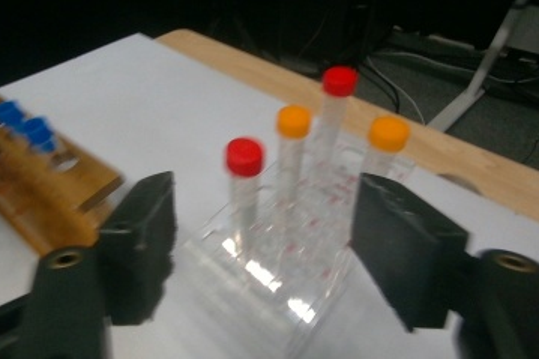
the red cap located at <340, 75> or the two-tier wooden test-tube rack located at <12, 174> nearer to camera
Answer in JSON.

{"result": "red cap"}

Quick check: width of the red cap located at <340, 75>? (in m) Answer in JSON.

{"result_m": 0.020}

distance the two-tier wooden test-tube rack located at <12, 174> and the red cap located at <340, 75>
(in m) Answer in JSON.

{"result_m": 0.317}

